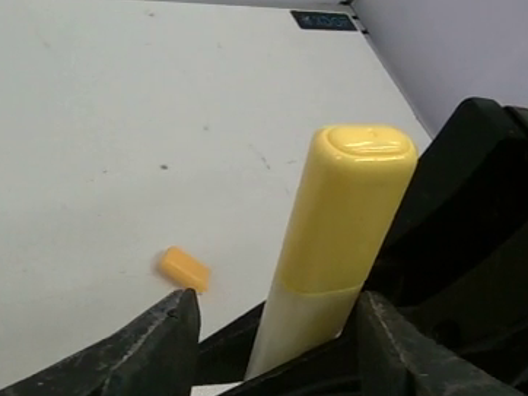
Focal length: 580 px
Query: What depth does the camera see the yellow eraser @ (183, 269) at? Round it. Answer in a sentence.
Result: The yellow eraser @ (183, 269) sits 47 cm from the camera.
Query: How wide is the yellow marker @ (358, 171) from the gripper's point of view? Round it. Answer in a sentence.
Result: To fit around the yellow marker @ (358, 171), the fingers should spread 2 cm.
